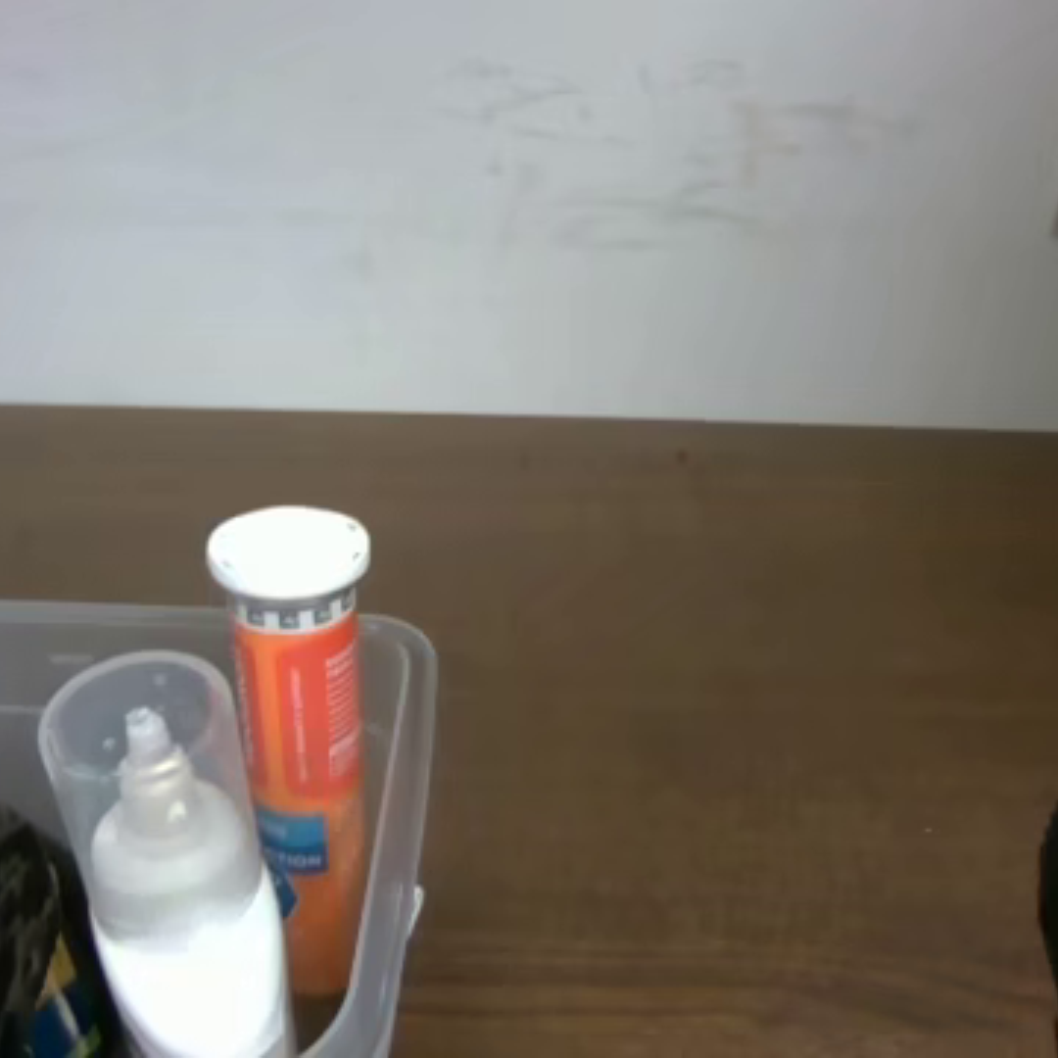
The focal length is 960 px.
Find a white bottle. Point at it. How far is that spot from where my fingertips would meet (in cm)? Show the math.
Where the fingertips would meet: at (506, 875), depth ≈ 9.5 cm
White bottle: at (186, 915), depth ≈ 15.5 cm
Ahead = object depth − fingertip depth = 15.5 − 9.5 = 6.0 cm
Right of the fingertips ≈ -5.3 cm
Down from the fingertips ≈ 2.9 cm
Distance = √(ahead² + right² + down²) = √(6.0² + (-5.3)² + 2.9²) = 8.5 cm
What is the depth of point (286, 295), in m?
0.586
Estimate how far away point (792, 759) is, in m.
0.356
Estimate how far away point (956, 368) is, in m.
0.603
